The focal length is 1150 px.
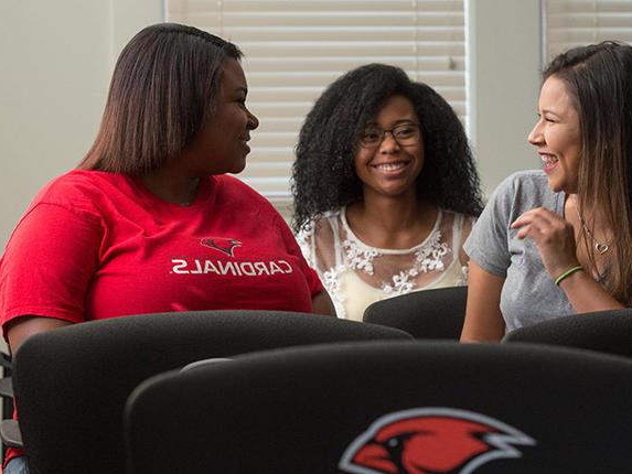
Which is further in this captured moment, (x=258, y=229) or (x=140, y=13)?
(x=140, y=13)

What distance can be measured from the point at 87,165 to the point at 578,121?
40.0 inches

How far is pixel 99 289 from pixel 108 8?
2422mm

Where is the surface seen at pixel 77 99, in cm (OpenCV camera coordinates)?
(-88, -51, 432)

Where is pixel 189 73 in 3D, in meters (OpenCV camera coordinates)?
(-0.26, -0.33, 2.35)

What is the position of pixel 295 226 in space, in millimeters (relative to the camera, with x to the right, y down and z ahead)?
(-69, -35, 3817)

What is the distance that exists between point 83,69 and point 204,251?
2.27m

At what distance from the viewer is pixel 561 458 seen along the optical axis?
979mm

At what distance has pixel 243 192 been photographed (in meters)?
2.56

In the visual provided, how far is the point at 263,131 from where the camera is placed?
4.45m

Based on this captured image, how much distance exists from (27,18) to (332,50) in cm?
114

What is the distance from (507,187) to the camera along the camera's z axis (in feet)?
8.45

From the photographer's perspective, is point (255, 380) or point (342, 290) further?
point (342, 290)

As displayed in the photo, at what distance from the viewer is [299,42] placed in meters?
4.45

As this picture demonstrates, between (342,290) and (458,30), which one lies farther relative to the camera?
(458,30)

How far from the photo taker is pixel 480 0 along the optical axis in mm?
4411

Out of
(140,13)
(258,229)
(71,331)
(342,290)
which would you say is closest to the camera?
(71,331)

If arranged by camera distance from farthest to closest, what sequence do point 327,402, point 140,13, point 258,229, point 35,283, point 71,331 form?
point 140,13, point 258,229, point 35,283, point 71,331, point 327,402

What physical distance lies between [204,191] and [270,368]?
1528mm

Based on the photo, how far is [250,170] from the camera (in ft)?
14.6

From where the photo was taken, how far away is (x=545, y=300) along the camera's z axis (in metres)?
2.45

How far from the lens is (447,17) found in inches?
175
